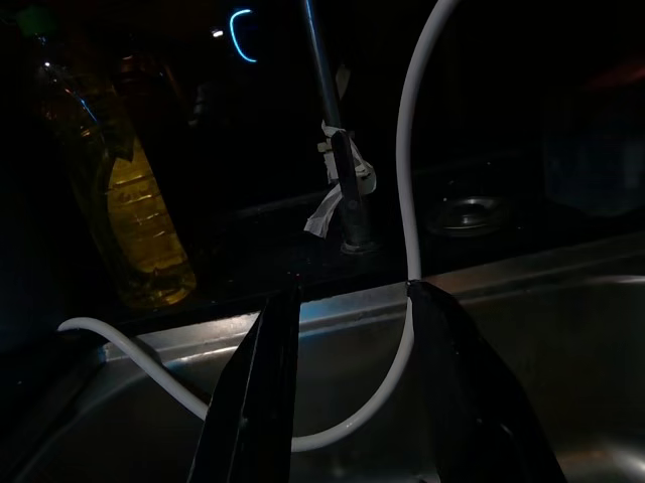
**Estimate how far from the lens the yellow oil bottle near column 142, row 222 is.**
37.7 cm.

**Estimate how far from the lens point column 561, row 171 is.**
36.3 cm.

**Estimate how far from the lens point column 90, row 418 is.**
31.6 cm.

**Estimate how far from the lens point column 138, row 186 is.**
36.6 cm.

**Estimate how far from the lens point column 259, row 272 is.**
40.3 cm.

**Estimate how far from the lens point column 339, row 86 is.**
36.7 cm.

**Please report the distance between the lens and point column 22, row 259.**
35.9 cm.

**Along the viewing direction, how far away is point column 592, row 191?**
34.6 cm.

